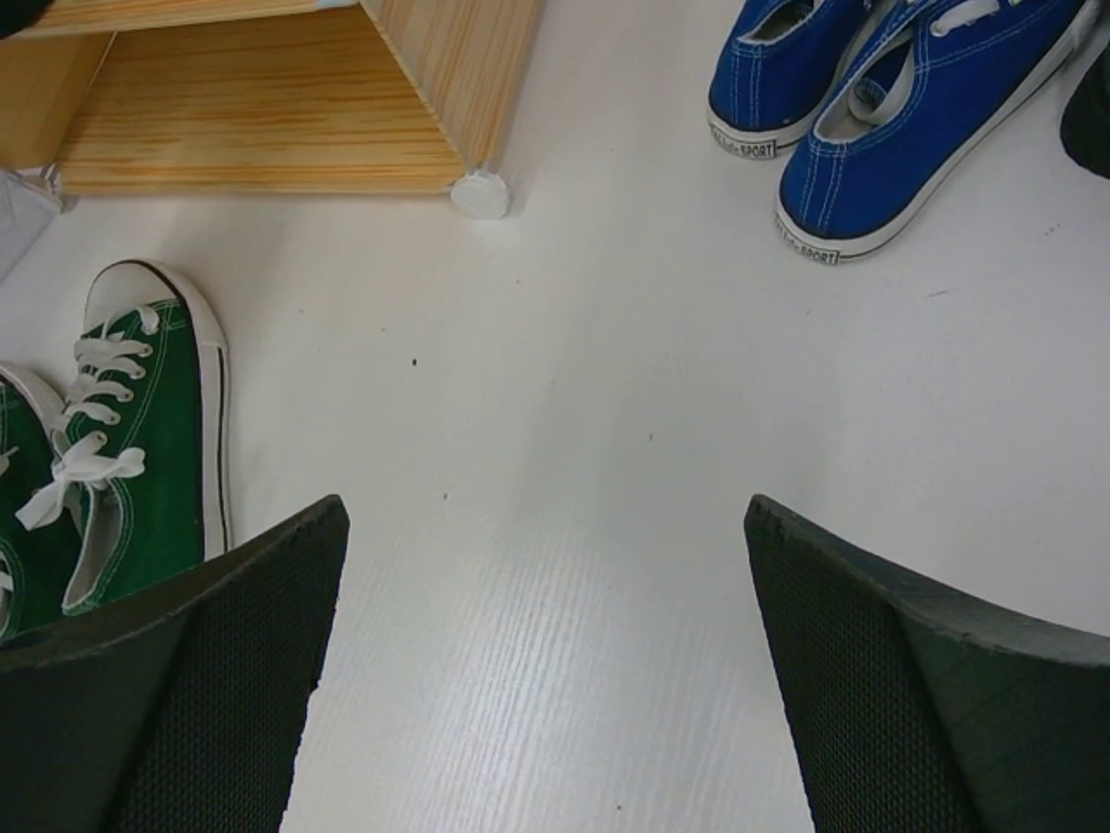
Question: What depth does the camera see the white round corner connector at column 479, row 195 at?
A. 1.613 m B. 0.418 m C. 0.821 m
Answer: B

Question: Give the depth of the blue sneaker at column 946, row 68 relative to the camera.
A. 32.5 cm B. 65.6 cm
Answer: A

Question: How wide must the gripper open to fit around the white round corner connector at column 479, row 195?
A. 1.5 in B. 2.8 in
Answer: A

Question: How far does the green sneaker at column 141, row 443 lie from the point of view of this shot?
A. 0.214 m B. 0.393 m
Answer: B

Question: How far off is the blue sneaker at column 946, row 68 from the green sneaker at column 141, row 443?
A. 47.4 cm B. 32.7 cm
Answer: A

